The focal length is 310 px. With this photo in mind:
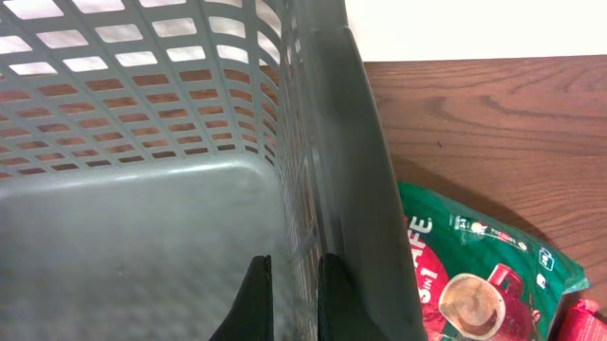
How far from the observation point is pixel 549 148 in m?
0.39

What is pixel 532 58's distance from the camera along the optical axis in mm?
446

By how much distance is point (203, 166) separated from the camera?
0.35 m

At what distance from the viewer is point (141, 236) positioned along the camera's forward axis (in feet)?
1.08

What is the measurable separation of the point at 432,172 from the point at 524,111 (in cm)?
16.3

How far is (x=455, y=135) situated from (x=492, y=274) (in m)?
0.19

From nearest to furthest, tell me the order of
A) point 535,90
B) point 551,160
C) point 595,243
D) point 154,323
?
1. point 154,323
2. point 595,243
3. point 551,160
4. point 535,90

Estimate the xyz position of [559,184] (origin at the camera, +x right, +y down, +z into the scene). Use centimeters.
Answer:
(32.0, 1.9, 37.7)

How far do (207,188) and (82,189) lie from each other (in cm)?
13.6

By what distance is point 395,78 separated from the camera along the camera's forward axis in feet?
1.43

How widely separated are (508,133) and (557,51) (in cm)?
15.9

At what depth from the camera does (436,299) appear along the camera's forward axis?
0.914 ft

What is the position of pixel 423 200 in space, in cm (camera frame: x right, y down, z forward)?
(12.4, 3.2, 31.1)

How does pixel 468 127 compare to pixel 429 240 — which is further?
pixel 468 127

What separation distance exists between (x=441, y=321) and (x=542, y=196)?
0.23m

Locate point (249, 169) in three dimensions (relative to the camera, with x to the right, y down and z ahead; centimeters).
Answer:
(-5.8, 0.0, 35.2)

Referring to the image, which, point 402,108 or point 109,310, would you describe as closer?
point 109,310

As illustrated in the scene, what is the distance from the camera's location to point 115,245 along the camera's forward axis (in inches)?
12.89

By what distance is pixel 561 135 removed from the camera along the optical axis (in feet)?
1.31

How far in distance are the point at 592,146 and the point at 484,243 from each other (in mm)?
257

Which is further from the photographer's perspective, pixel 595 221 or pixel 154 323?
pixel 595 221

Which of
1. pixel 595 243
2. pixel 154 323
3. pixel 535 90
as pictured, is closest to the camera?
pixel 154 323

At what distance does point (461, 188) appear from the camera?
1.239ft
